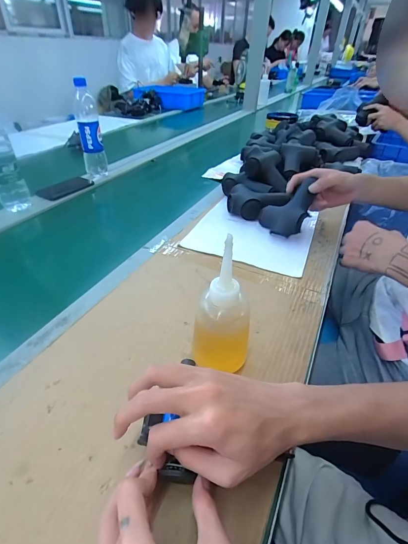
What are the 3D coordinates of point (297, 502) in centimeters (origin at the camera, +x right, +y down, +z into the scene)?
(14.9, 37.0, 45.0)

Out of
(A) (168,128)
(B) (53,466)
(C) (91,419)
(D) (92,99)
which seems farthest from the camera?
(A) (168,128)

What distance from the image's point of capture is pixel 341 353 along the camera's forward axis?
58.1cm

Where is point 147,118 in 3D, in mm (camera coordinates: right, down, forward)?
(-322, -849, 1662)

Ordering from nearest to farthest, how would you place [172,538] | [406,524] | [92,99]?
[172,538] → [406,524] → [92,99]

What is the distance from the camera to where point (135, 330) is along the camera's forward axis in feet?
1.276

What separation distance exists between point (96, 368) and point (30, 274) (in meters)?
0.590

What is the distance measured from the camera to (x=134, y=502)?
0.180 m

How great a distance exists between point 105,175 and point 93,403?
728 millimetres

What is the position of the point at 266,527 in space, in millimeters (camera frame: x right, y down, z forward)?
(51, 211, 228)

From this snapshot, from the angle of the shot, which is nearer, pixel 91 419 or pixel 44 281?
pixel 91 419

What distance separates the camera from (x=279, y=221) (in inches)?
23.67

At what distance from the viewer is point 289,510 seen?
0.452 meters

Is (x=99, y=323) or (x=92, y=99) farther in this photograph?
(x=92, y=99)

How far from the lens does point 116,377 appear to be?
12.81 inches

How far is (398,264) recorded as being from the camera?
452 mm

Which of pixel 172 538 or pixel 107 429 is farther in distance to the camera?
pixel 107 429

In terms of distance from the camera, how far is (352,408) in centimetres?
24.8

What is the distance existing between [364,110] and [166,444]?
56.15 inches

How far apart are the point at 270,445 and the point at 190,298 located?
25.7cm

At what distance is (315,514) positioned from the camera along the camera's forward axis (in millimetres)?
416

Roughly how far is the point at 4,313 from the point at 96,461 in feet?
2.276

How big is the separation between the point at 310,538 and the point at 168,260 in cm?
47.1
